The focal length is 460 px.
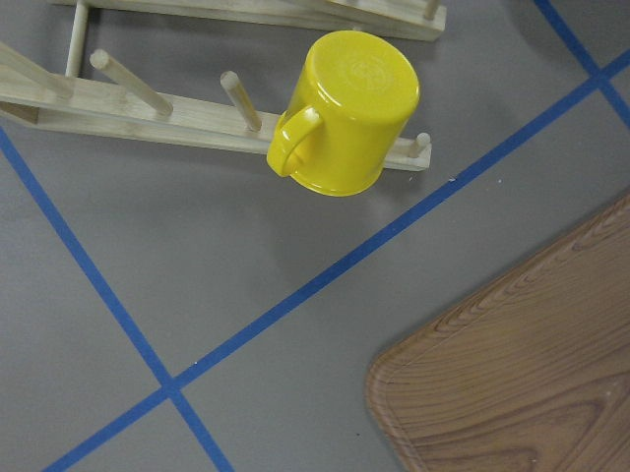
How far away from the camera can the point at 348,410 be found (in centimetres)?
34.3

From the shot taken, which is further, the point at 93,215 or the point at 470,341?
the point at 93,215

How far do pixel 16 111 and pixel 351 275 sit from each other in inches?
10.51

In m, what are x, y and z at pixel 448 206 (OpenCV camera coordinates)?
(0.101, -0.024, 0.347)

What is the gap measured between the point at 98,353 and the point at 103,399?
3.5 cm

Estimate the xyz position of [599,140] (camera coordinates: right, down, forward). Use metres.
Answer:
(0.216, -0.074, 0.346)

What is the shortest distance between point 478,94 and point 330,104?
0.168m

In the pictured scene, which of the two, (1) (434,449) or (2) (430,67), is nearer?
(1) (434,449)

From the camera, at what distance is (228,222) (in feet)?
1.149

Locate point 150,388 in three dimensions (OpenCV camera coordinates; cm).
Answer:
(-12.5, 11.5, 34.7)

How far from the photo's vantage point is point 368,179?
0.288 metres

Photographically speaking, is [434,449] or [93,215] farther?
[93,215]

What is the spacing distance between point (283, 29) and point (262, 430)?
307mm

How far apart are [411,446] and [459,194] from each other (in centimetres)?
18.9

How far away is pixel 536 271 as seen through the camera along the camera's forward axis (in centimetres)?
33.1

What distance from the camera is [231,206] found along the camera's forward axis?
0.350 m

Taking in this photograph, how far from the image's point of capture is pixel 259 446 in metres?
0.344

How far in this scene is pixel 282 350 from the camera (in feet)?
1.136

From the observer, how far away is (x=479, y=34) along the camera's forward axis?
0.350 metres

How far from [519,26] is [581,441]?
1.024ft

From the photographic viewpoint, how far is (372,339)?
345 millimetres
